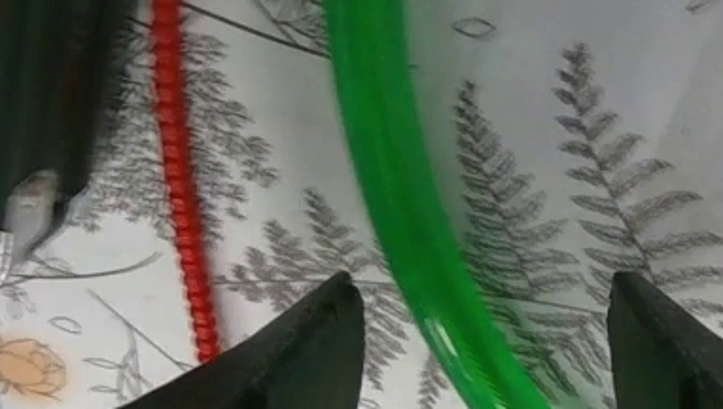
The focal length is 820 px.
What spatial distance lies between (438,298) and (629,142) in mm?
45

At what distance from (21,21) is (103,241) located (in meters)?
0.067

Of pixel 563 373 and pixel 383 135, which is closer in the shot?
pixel 383 135

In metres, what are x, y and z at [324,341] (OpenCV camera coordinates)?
(-0.005, 0.019, 0.115)

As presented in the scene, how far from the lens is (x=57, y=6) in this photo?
0.409 feet

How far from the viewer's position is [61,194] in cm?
14.7

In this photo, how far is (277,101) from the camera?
15.2 cm

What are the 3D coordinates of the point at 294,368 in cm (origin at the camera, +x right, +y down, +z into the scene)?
(-0.8, 2.0, 10.1)

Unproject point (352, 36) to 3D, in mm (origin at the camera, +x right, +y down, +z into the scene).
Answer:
(-1, -27, 132)

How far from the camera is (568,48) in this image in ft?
0.424

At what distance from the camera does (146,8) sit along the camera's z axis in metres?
0.150

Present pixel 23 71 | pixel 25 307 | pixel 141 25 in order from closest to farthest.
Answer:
1. pixel 23 71
2. pixel 141 25
3. pixel 25 307

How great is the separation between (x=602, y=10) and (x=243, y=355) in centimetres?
7.4

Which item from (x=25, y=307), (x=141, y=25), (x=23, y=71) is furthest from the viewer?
(x=25, y=307)

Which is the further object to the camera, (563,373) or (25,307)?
(25,307)

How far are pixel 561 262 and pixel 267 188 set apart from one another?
58 millimetres

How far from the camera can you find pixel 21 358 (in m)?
0.207

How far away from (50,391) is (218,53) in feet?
0.343

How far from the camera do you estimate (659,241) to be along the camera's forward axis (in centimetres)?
14.0

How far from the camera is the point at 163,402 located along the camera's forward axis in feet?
0.307

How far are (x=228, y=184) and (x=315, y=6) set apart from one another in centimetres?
4.2

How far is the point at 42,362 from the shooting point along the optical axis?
0.206 m

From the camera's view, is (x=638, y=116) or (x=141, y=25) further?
(x=141, y=25)
